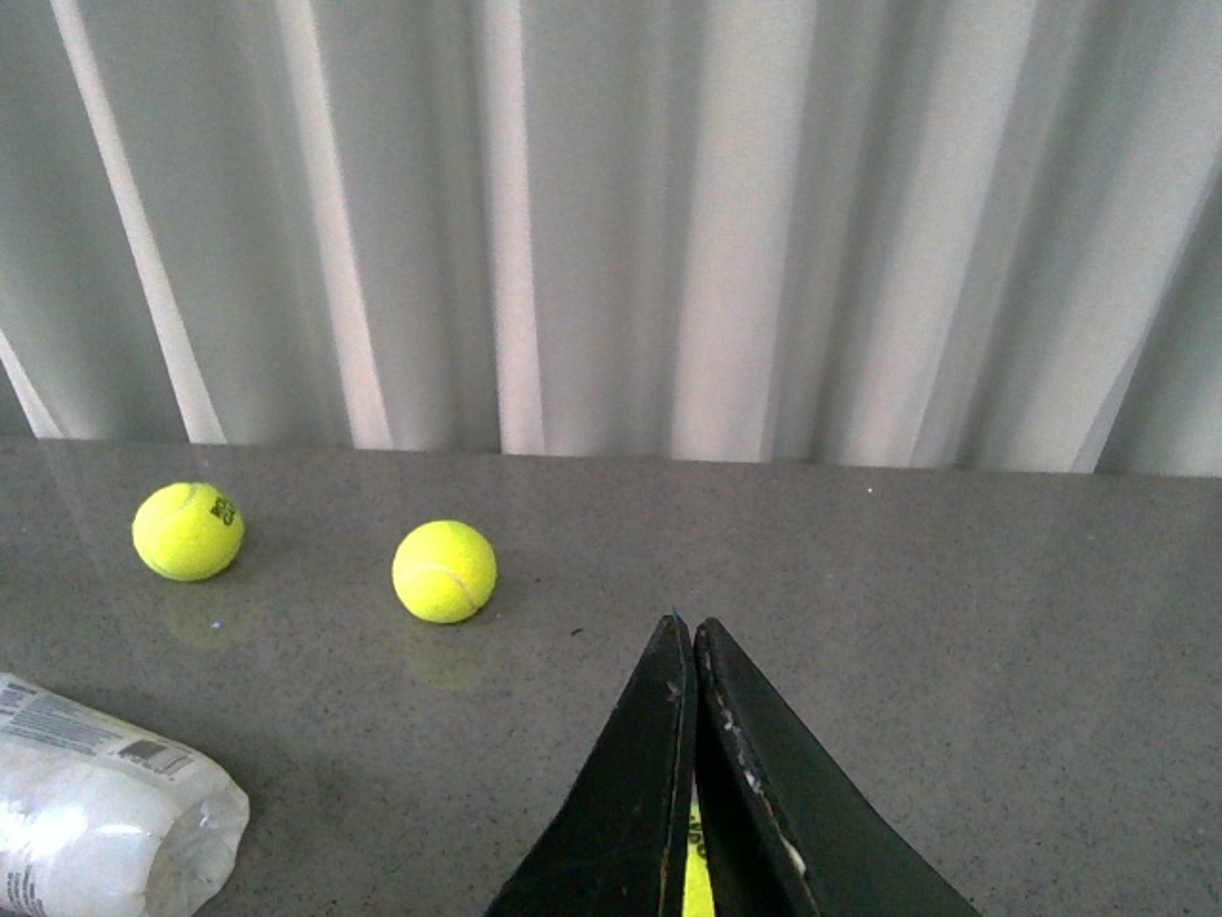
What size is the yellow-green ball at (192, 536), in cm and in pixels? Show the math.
Actual size ≈ 6.9 cm
Endpoints: (151, 495), (224, 568)
Size in pixels = √((224 − 151)² + (568 − 495)²) = 103 px
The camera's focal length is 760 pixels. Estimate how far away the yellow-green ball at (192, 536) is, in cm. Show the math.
Depth = focal length × actual size ÷ size in pixels = 760 × 6.9 ÷ 103 = 50.9 cm
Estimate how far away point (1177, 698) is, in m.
0.466
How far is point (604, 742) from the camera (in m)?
0.075
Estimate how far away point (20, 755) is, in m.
0.319
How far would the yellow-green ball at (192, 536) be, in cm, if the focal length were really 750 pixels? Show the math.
Depth = focal length × actual size ÷ size in pixels = 750 × 6.9 ÷ 103 = 50.2 cm
